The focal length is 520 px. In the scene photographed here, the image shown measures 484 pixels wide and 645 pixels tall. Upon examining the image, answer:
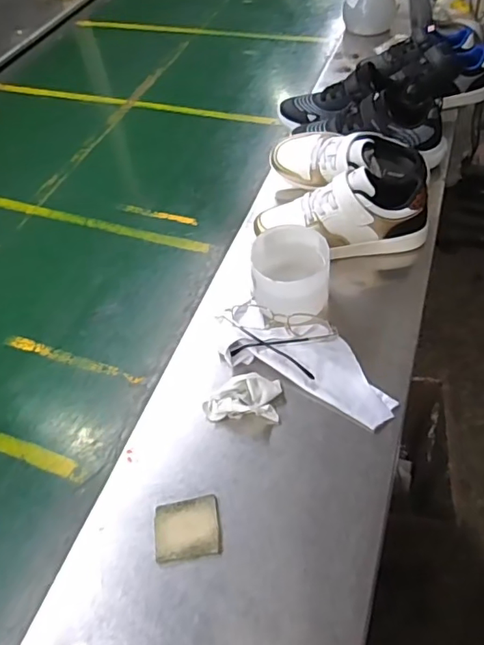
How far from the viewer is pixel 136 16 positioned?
4.893 feet

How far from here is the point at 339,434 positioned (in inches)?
21.39

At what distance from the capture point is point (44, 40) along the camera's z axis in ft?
4.071

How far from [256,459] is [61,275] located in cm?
41.5

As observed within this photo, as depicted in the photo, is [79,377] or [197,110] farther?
[197,110]

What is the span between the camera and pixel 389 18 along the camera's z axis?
1.060 m

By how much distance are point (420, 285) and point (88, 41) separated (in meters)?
1.266

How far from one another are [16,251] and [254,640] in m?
0.623

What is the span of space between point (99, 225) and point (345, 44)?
675 mm

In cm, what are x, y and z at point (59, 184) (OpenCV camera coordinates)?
(-32.0, -24.3, 90.0)

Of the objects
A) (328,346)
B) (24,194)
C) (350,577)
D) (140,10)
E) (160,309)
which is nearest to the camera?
(350,577)

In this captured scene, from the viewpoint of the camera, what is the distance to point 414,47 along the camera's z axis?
87.4 cm

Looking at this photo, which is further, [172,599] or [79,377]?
[79,377]

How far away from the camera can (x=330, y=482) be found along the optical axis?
0.515m

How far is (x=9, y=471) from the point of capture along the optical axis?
589 mm

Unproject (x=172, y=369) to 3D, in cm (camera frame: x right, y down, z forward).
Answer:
(-8.0, 5.3, 61.5)

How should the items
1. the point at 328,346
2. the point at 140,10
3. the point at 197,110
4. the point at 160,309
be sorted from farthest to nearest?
the point at 140,10, the point at 197,110, the point at 160,309, the point at 328,346

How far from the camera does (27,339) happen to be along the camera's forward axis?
0.695m

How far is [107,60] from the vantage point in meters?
1.476

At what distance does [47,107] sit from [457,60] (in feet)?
2.651

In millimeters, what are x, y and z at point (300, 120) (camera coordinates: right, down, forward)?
(96, -335, 834)

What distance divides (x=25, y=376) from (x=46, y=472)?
137 mm

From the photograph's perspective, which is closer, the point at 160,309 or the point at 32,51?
the point at 160,309
